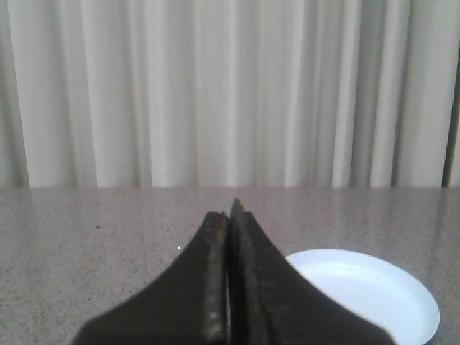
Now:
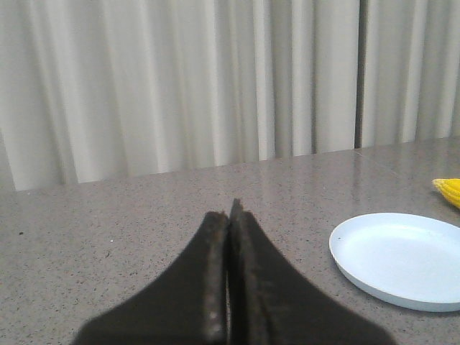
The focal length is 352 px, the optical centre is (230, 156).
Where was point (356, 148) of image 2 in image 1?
[444, 187]
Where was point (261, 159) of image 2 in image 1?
[334, 185]
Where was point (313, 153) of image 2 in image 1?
[393, 187]
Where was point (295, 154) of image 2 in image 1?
[372, 185]
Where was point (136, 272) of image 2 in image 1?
hidden
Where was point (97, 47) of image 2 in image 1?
[186, 61]
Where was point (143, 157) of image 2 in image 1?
[215, 169]
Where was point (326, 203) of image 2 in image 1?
[407, 243]
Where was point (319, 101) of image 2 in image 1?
[405, 131]
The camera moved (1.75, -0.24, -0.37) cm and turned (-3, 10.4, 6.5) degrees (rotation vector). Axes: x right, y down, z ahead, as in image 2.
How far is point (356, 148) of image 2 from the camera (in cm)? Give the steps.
Same point in image 1: (444, 187)
Lens distortion: small
Without the rotation = (444, 187) rotated by (3, -10.4, -6.5) degrees = (365, 148)
Parallax in x = 365 - 356 = 9 px, too small to triangulate
Depth ≈ 87.4 cm
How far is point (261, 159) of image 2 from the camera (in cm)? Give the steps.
Same point in image 1: (334, 185)
Lens distortion: small
Without the rotation = (334, 185) rotated by (3, -10.4, -6.5) degrees = (269, 158)
Parallax in x = 269 - 261 = 8 px, too small to triangulate
Depth ≈ 85.0 cm
